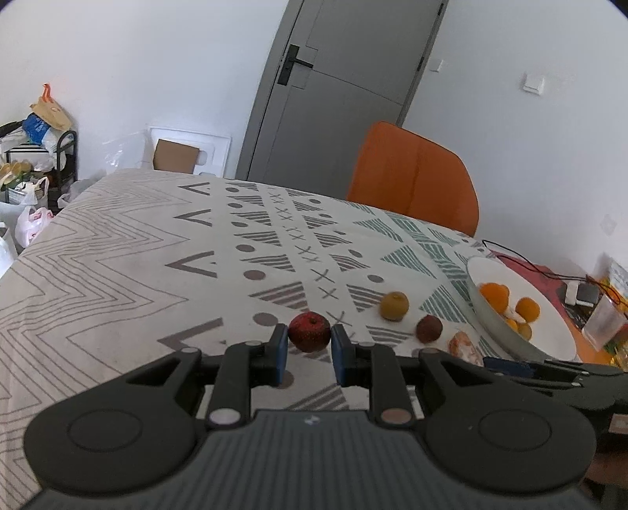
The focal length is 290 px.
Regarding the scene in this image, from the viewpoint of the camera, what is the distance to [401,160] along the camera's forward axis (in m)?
0.74

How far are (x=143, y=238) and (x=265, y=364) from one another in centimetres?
20.7

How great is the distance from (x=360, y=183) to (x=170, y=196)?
45.2 cm

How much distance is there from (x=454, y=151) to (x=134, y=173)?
1352 millimetres

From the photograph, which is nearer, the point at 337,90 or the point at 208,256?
the point at 208,256

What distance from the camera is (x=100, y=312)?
157 millimetres

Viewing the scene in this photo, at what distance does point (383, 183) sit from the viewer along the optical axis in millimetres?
708

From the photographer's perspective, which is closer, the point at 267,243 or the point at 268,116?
the point at 267,243

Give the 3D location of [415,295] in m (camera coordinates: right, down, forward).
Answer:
(0.111, 0.035, 0.297)

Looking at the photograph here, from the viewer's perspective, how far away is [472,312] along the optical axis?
1.023 ft

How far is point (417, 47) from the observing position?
132.6 cm

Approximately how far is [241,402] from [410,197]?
0.83 m

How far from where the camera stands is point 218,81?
1.24m

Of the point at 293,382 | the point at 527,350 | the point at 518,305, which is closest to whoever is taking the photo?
the point at 293,382

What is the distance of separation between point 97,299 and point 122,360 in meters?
0.06

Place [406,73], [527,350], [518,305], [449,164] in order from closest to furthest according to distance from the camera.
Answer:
[527,350], [518,305], [449,164], [406,73]

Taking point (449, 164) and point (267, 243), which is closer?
point (267, 243)

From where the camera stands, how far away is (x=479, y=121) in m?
1.06

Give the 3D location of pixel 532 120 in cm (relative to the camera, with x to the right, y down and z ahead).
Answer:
(86.7, -55.4, 79.5)

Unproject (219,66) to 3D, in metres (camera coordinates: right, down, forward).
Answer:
(-0.467, -1.001, 1.196)

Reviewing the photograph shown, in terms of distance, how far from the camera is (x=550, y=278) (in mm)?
624

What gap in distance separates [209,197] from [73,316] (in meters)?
0.23

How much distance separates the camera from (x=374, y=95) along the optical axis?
4.845 feet
